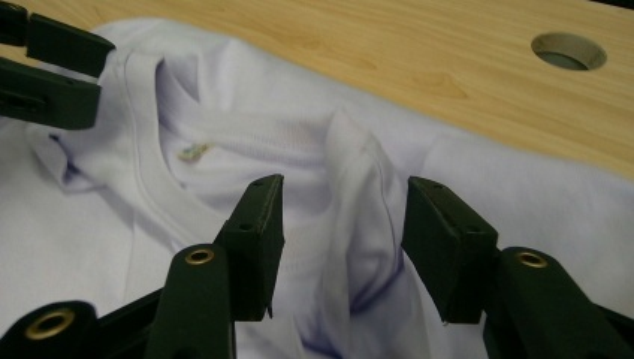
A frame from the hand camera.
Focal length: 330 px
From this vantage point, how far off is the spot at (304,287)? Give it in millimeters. Roughly 134 millimeters from the viewpoint.
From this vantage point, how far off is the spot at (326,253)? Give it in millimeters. Roughly 144 millimeters from the viewpoint.
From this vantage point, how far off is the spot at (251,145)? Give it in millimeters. Roughly 180 millimeters from the viewpoint.
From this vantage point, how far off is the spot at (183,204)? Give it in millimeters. Roughly 168 millimeters from the viewpoint.
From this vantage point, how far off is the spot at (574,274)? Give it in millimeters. Roughly 145 millimeters from the viewpoint.
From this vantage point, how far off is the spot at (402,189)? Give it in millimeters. Roughly 147 millimeters from the viewpoint.
